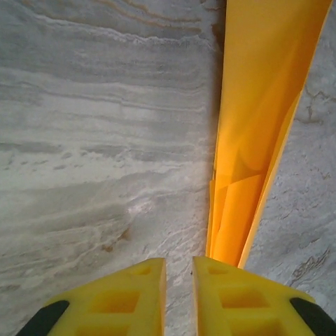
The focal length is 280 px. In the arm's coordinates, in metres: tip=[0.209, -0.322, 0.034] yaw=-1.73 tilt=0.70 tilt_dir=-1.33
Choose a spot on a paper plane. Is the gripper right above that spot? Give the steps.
Paper plane: at (261, 105)
Spot straight below the gripper: (146, 249)
Gap right in the picture ≈ 0.063 m
Gap up in the picture ≈ 0.056 m
Picture right, in the arm's axes = (cos(yaw), sin(yaw)) = (cos(-1.73), sin(-1.73)) = (-0.159, -0.987)
Picture up, in the arm's axes = (-sin(yaw), cos(yaw)) = (0.987, -0.159)
Move = gap right × picture right + gap up × picture up = 0.063 × (-0.159, -0.987) + 0.056 × (0.987, -0.159) = (0.045, -0.071) m
Goal = tip + move = (0.209, -0.322) + (0.045, -0.071) = (0.254, -0.393) m
Length of the move = √(0.045² + (-0.071)²) = 0.084 m
Lined up (within 0.02 m)? 0.084 ≥ 0.02, so no
